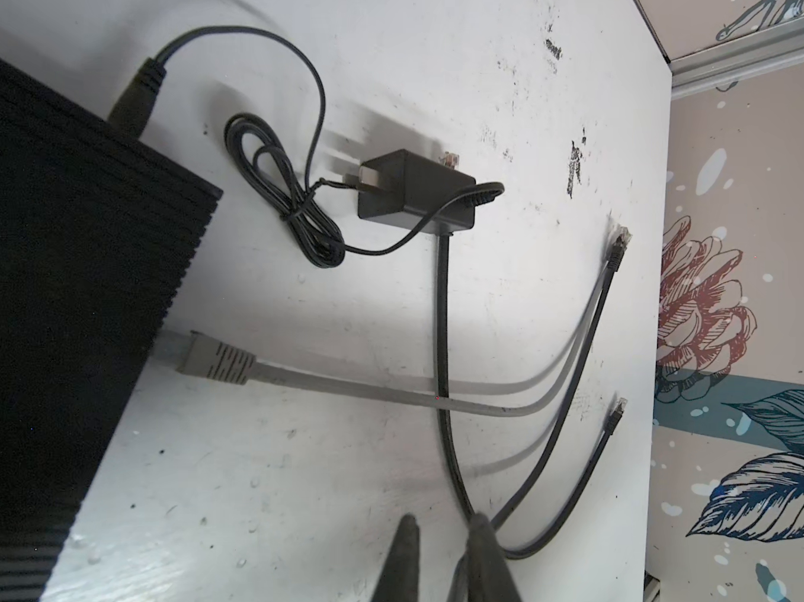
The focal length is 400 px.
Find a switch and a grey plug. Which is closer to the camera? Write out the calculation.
Switch: pixel (28, 327), depth ≈ 9.6 cm
Grey plug: pixel (216, 361), depth ≈ 13.5 cm
Comparison: 9.6 < 13.5
Answer: switch
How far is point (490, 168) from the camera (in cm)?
27.0
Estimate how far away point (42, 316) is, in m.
0.098
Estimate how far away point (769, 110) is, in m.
0.553
